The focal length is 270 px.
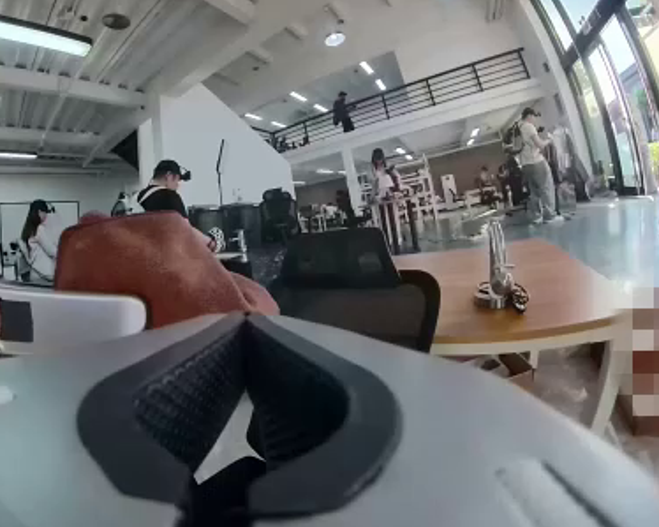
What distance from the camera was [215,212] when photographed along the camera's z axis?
3169mm

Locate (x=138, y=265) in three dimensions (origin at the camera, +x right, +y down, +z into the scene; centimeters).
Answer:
(-11.6, 0.7, 14.0)

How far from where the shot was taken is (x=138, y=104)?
2.275m

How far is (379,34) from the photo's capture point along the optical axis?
5290 millimetres

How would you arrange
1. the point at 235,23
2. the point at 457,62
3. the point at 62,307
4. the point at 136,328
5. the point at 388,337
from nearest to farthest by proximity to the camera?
the point at 62,307
the point at 136,328
the point at 388,337
the point at 235,23
the point at 457,62

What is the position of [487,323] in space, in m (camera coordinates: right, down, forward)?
(0.436, 0.179, 0.755)

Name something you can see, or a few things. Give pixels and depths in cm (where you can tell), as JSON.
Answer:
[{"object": "desk", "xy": [568, 298]}, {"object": "cloth", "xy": [159, 261], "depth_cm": 14.7}]

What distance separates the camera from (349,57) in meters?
5.614

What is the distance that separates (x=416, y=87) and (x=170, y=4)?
20.629ft

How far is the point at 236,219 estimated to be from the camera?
3.522 m

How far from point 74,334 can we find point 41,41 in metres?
2.404

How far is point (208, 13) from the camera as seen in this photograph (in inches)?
56.57

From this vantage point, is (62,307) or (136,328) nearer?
(62,307)

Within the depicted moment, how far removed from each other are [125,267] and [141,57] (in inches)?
121.53

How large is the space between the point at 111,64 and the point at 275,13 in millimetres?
1872

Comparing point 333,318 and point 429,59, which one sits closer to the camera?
point 333,318

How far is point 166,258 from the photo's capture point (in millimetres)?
150

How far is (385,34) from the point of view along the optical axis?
5.269 m
